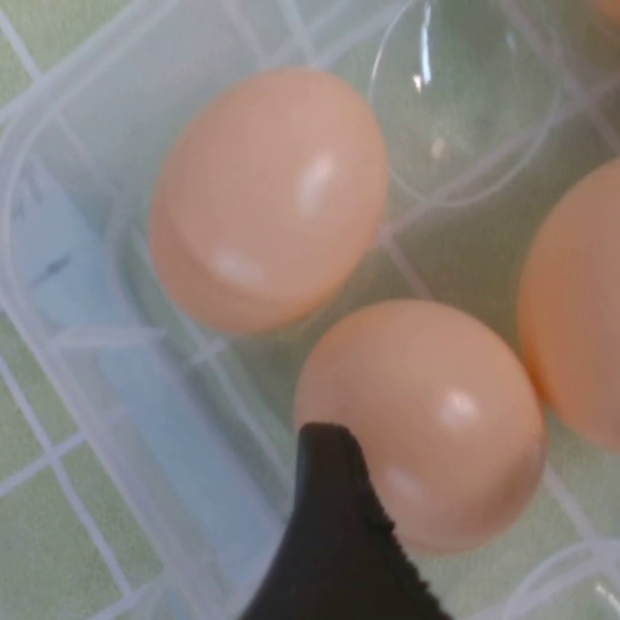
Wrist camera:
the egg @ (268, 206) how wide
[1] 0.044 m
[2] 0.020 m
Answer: [1]
